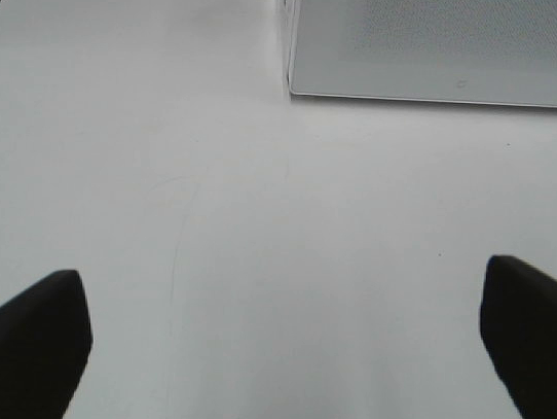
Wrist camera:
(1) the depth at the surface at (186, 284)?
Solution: 15.5in
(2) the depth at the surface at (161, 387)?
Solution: 13.6in
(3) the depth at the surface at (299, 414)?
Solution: 13.4in
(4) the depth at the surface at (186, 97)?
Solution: 20.7in
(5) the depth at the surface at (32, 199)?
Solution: 17.1in
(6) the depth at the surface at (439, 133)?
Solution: 20.2in
